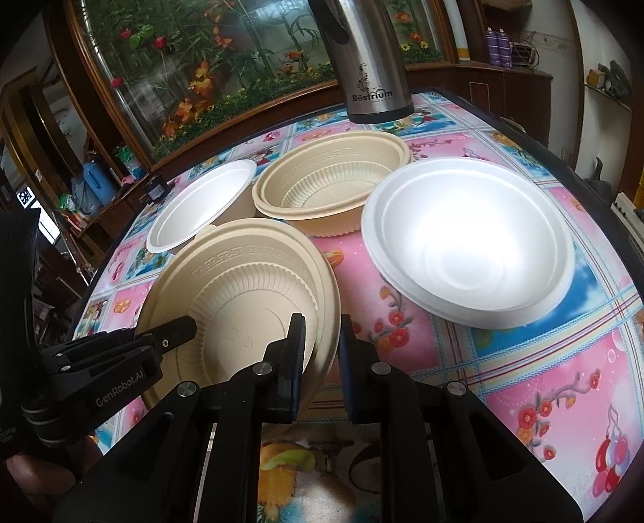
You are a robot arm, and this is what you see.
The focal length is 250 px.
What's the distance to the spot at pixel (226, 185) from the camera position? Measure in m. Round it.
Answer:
0.29 metres
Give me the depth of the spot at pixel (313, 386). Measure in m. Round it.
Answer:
0.10 metres
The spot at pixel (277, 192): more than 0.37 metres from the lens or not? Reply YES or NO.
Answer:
NO
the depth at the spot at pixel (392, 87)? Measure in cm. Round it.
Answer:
31 centimetres
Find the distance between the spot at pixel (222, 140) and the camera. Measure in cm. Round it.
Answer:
110 centimetres
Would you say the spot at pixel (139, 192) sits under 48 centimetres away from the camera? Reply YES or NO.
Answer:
NO
